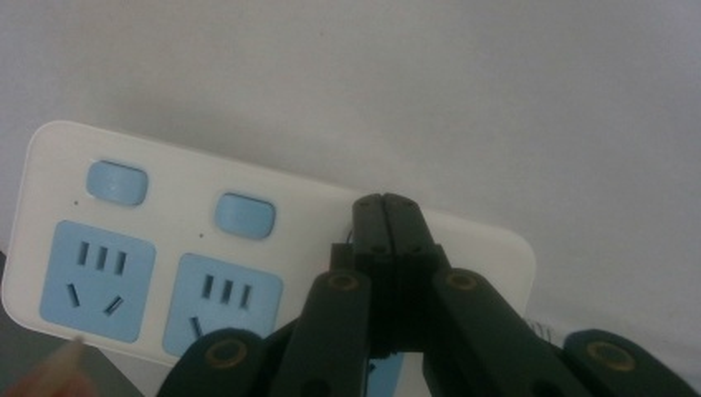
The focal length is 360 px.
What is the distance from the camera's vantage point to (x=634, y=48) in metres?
0.13

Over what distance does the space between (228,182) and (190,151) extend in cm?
1.6

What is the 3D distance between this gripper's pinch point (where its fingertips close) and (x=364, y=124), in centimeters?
4.3

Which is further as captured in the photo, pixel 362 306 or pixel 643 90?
pixel 643 90

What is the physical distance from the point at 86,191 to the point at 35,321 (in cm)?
4.6

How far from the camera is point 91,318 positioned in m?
0.12

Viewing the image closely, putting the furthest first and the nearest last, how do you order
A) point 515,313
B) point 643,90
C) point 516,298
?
1. point 643,90
2. point 516,298
3. point 515,313

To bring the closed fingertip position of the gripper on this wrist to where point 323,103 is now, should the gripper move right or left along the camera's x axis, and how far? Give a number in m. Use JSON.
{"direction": "left", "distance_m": 0.019}

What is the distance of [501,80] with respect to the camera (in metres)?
0.14

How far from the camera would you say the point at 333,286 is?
0.07 meters

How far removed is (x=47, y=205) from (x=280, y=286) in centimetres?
7.9

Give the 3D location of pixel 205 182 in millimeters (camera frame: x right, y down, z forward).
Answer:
(-45, -5, 113)

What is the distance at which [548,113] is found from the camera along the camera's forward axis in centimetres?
13.5

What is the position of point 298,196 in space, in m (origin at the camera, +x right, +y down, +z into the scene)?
(-0.016, -0.001, 0.113)

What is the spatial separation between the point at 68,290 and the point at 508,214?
0.15 metres

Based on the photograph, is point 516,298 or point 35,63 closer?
point 516,298

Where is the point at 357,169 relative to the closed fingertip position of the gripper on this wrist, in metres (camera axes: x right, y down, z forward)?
(-0.006, -0.018, 0.027)

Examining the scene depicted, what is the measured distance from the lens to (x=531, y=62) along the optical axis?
13.4cm

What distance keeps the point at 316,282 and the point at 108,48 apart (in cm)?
13.4

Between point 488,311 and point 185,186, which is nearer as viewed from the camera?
point 488,311

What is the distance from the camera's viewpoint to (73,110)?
142mm

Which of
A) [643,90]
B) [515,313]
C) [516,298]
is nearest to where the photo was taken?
[515,313]

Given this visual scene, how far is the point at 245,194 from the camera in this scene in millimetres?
113

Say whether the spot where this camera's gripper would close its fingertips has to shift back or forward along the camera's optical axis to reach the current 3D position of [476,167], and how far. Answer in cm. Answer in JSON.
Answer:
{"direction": "forward", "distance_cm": 2.5}

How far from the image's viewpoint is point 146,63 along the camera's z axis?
0.459 ft

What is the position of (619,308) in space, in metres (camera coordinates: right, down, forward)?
(0.104, 0.043, 0.138)

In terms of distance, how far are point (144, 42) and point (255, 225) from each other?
90 mm
